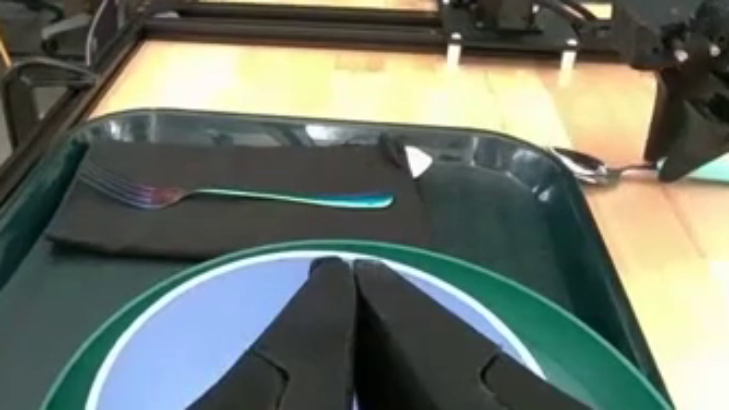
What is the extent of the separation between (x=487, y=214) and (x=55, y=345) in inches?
10.92

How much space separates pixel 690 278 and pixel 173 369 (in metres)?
0.319

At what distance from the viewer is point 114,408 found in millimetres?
233

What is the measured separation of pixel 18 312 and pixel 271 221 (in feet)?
0.518

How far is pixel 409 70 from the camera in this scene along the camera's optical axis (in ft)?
2.199

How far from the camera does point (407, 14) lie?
75.4cm

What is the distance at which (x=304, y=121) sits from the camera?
1.740 ft

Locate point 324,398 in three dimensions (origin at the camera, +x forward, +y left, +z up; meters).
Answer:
(0.066, 0.004, -0.018)

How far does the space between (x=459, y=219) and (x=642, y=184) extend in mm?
150

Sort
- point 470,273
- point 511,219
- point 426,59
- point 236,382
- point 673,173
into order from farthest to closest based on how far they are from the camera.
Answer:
1. point 426,59
2. point 673,173
3. point 511,219
4. point 470,273
5. point 236,382

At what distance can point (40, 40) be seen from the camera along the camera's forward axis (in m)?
2.614

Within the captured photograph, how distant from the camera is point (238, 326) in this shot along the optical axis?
0.928 feet

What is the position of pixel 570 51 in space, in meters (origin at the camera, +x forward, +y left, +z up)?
(0.692, -0.191, 0.146)

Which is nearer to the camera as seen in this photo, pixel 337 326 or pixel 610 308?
pixel 337 326

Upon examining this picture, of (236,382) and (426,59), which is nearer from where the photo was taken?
(236,382)

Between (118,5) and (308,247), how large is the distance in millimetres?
2068

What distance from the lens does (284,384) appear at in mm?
67

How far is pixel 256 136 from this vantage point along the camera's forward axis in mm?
523

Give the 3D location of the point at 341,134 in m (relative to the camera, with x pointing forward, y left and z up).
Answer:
(0.526, 0.019, 0.053)

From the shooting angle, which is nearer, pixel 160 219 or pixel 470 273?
pixel 470 273

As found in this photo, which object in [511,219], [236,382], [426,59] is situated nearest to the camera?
[236,382]

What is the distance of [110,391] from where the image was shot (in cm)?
23.4

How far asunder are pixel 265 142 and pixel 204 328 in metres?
0.266
